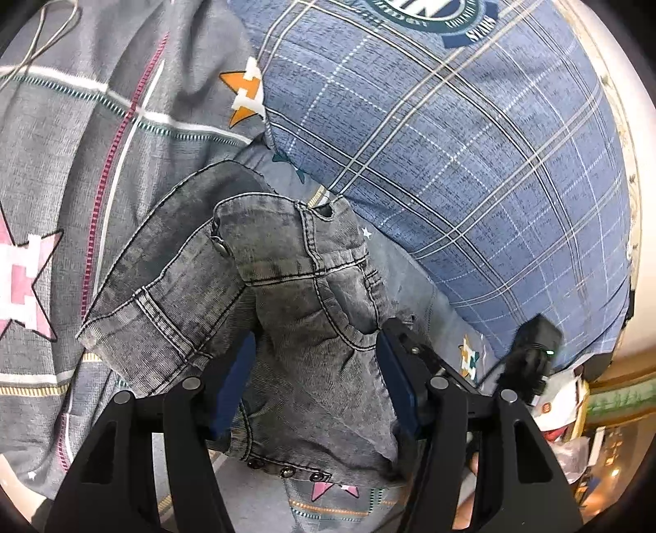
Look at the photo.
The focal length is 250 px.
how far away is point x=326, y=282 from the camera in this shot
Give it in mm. 201 millimetres
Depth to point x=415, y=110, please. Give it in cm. 20.2 centimetres
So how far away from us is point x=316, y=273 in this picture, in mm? 196 millimetres
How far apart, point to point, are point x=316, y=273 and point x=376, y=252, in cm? 13.9 centimetres
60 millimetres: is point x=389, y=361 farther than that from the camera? yes
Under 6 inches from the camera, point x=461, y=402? yes
